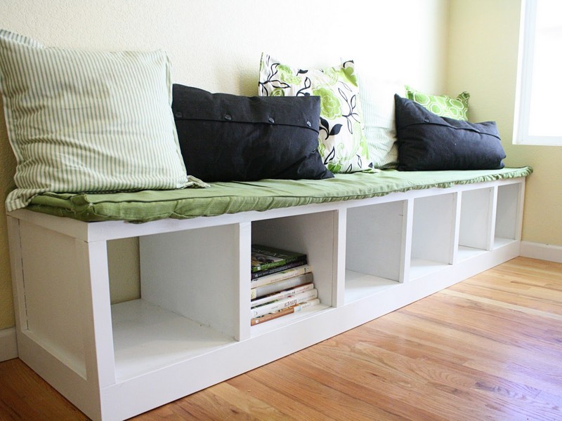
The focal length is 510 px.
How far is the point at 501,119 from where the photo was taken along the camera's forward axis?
2.89 m

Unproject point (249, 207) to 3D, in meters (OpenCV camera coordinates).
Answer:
(-0.08, -0.01, 1.26)

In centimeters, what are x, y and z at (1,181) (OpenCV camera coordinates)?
(-76, -8, 141)

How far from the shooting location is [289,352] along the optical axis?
147 centimetres

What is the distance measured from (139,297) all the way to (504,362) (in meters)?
1.13

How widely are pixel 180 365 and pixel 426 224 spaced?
140 cm

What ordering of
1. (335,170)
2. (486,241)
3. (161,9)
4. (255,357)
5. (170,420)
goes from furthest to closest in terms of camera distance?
1. (486,241)
2. (335,170)
3. (161,9)
4. (255,357)
5. (170,420)

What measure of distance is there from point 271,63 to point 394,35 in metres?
1.02

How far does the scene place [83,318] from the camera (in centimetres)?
109

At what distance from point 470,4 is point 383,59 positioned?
0.77 m

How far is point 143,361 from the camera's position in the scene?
1196mm

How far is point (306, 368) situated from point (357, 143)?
1.05 m

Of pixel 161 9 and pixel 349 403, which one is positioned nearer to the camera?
pixel 349 403

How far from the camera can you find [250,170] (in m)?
1.66

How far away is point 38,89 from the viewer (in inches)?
49.2

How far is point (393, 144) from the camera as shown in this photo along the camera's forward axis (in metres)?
2.44

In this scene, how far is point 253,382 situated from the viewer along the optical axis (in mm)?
1302

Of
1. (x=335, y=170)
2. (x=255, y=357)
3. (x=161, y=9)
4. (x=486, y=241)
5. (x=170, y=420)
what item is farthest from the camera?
(x=486, y=241)

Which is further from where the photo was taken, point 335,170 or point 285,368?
point 335,170

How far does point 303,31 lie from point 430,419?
1654 millimetres

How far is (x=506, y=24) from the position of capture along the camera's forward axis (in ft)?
9.29

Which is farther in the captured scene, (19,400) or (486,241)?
(486,241)

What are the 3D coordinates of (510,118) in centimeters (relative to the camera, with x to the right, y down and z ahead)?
(127, -51, 286)
